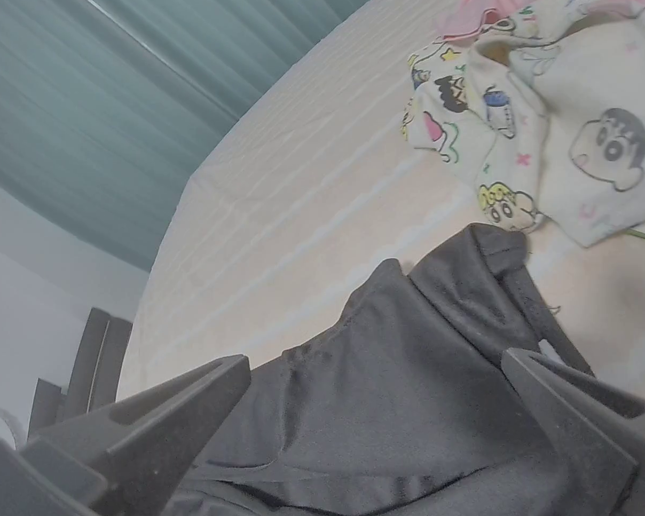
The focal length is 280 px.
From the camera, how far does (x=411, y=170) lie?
0.241 m

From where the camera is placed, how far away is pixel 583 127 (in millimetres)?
95

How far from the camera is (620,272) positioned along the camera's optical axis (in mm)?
96

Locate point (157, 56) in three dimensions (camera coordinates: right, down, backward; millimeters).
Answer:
(-895, -981, -1107)

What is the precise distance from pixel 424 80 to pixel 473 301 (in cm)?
21.5

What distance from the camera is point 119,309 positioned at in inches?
77.59

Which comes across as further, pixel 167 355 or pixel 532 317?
pixel 167 355

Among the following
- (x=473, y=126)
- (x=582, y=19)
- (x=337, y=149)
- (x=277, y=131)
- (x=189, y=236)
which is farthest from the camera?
(x=189, y=236)

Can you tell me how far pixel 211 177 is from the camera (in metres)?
0.899

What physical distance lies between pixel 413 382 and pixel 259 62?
5.142 ft

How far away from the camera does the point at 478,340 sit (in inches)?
5.44

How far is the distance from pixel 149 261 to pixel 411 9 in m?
2.579

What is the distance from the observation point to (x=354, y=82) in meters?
0.434

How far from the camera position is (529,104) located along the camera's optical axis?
0.109 m

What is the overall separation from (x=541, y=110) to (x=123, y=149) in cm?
204.1

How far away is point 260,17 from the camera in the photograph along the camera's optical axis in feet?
3.434

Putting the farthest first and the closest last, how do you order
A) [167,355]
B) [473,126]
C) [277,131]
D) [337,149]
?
1. [277,131]
2. [167,355]
3. [337,149]
4. [473,126]

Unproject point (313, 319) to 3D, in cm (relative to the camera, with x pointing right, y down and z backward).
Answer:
(-0.9, 5.6, -25.3)

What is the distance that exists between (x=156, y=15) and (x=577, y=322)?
1.757 meters

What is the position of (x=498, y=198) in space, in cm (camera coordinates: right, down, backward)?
(10.2, -3.3, -13.8)

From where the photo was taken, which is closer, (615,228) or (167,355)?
(615,228)

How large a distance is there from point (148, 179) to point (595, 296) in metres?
2.135

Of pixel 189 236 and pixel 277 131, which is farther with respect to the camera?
pixel 189 236
